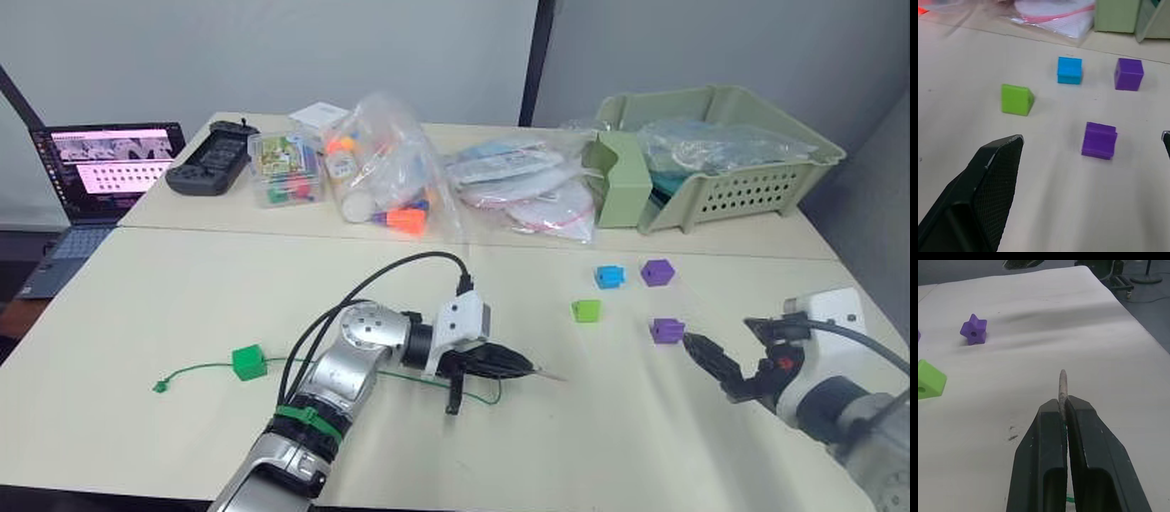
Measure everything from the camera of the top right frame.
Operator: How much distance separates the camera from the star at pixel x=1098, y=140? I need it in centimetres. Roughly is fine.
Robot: 19 cm
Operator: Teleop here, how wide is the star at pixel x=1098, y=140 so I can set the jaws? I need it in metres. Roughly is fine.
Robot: 0.03 m
